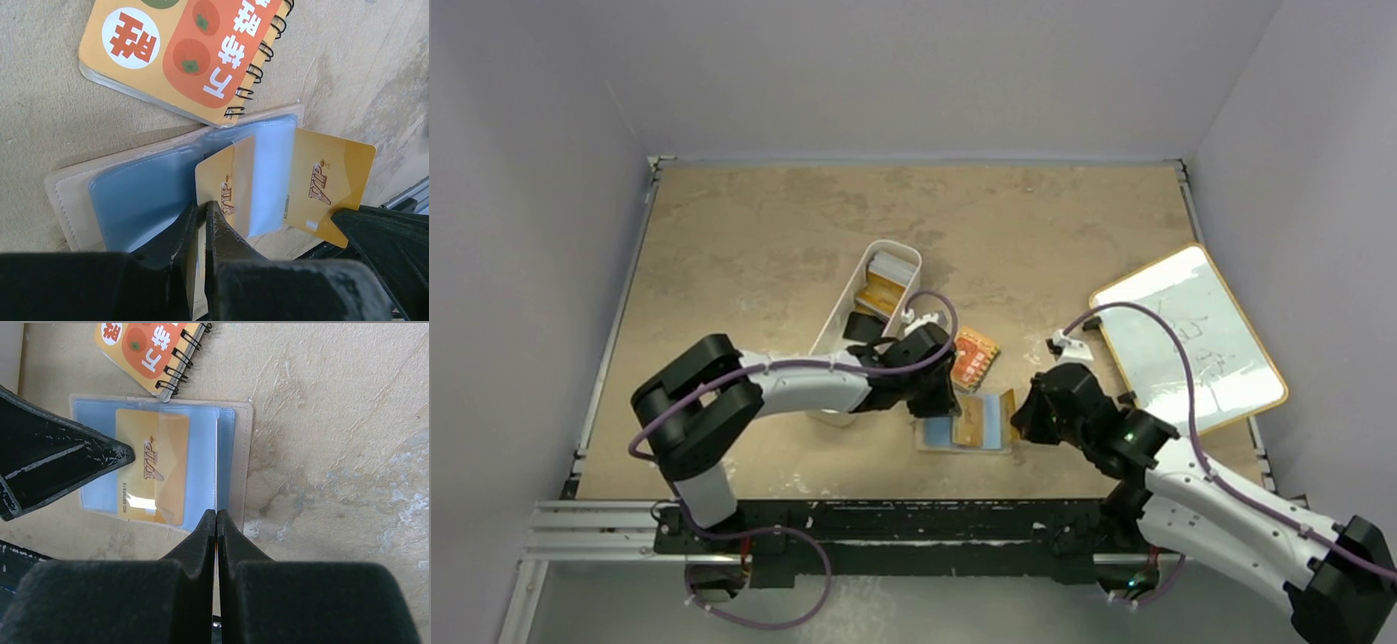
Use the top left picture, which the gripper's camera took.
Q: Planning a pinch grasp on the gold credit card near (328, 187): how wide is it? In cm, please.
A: ~4.8 centimetres
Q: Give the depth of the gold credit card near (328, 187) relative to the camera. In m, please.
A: ~0.177 metres
